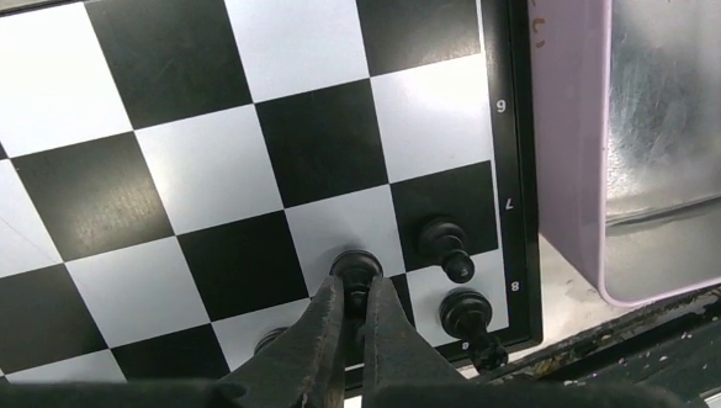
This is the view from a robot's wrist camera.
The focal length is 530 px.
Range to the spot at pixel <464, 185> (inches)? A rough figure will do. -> 6 in
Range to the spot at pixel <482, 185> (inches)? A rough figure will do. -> 6 in
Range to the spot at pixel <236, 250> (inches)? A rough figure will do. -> 6 in
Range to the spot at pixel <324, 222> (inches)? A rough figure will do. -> 6 in
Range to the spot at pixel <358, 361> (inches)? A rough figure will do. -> 5 in
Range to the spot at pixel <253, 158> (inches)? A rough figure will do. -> 6 in
